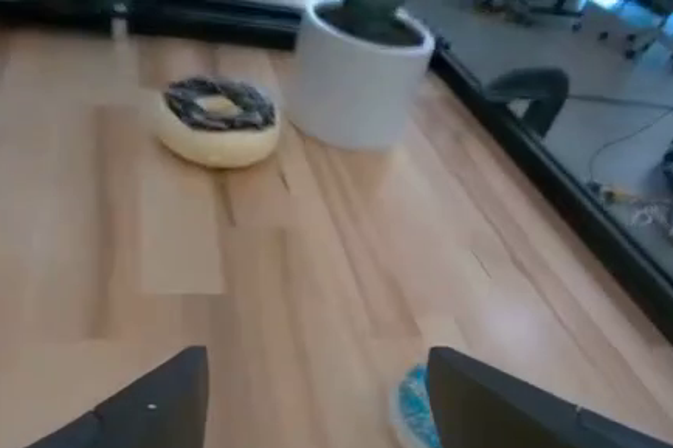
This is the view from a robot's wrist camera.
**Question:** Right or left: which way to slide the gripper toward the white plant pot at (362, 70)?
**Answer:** Right.

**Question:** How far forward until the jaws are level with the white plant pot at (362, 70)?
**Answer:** 263 millimetres.

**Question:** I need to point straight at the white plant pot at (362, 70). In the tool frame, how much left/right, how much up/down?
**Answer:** 43 millimetres to the right; 69 millimetres up.

